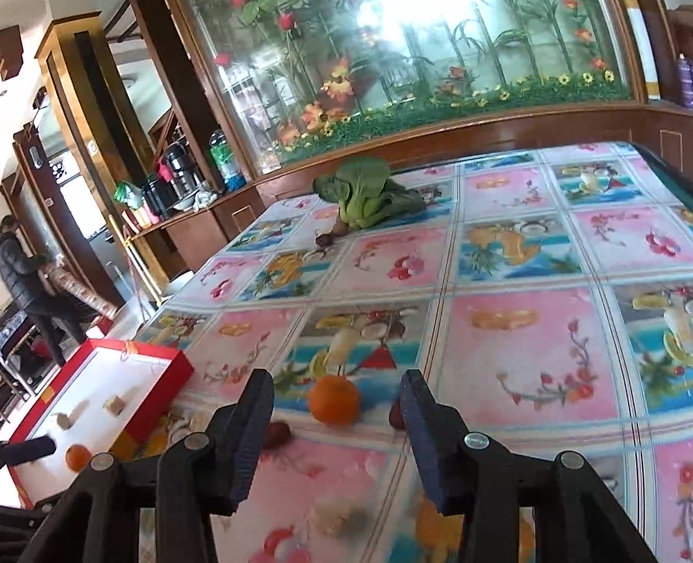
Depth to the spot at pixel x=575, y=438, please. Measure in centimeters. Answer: The camera is 14.3 cm from the spot at pixel x=575, y=438.
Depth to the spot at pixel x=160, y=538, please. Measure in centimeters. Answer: Around 4.1 cm.
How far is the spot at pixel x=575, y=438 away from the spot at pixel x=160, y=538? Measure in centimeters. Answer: My estimate is 19.9 cm.
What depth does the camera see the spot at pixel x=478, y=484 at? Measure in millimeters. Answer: I'd estimate 60 mm.
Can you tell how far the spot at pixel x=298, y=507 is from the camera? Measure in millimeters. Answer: Approximately 170 mm.
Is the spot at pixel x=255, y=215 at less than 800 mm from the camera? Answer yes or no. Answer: No
